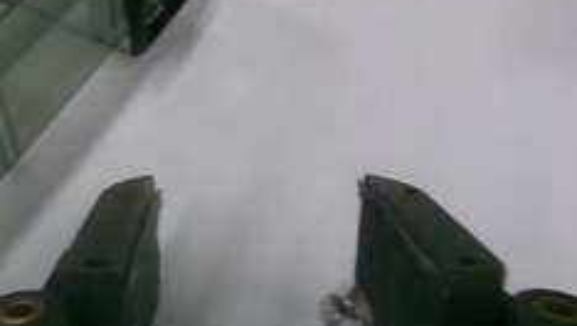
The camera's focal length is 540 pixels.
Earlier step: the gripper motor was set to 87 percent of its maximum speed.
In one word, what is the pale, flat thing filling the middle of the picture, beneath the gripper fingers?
Table
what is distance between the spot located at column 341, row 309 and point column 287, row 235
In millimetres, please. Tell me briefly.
Straight line: 21 mm.
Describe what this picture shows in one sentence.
Two dark gripper fingers stand apart over a plain white surface, with a shiny metallic item by the right finger and part of a clear, glassy object with a black piece at the top left.
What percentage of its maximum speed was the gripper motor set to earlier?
87 percent
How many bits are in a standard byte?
Eight bits
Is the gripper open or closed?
It is open.
